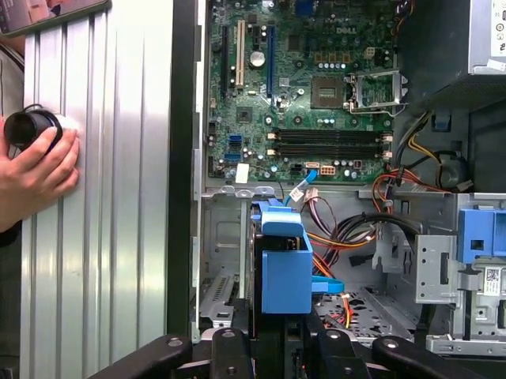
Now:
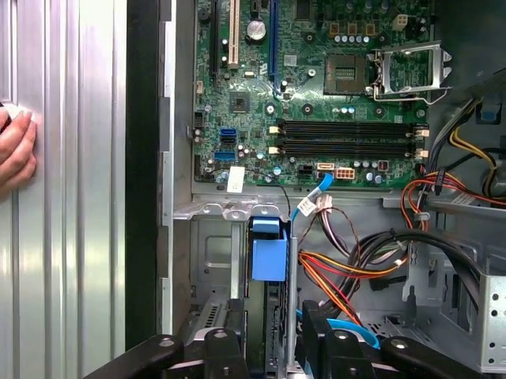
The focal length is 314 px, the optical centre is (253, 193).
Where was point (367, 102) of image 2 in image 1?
[344, 114]
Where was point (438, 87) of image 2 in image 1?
[398, 103]
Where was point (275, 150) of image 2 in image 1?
[272, 152]
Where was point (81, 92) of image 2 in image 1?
[116, 106]
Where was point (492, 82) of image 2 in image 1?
[434, 100]
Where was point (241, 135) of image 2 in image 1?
[245, 140]
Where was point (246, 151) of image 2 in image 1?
[249, 153]
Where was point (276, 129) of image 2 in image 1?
[273, 136]
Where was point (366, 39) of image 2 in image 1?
[343, 66]
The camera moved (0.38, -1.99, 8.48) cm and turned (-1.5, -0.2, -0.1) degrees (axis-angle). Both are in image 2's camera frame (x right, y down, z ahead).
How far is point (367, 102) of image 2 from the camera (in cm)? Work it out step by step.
In image 1: (344, 114)
Lens distortion: small
With the camera's turn undone = (344, 114) rotated by (1.5, 0.2, 0.1) degrees = (346, 105)
Shift in x = 346 - 367 = -21 px
Pixels from centre = 346 - 253 = 93 px
Depth = (focal length × move right - pixels from centre × move ahead) / shift = (314 × 0.38 - 93 × 8.48) / (-21) = (119.32 - 788.64) / (-21) = -669.32 / (-21) = 31.9 cm
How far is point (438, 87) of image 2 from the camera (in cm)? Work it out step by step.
In image 1: (398, 103)
Lens distortion: small
With the camera's turn undone = (398, 103) rotated by (1.5, 0.2, 0.1) degrees = (401, 94)
Shift in x = 401 - 438 = -37 px
Pixels from centre = 401 - 253 = 148 px
Depth = (focal length × move right - pixels from centre × move ahead) / shift = (314 × 0.38 - 148 × 8.48) / (-37) = (119.32 - 1255.04) / (-37) = -1135.72 / (-37) = 30.7 cm
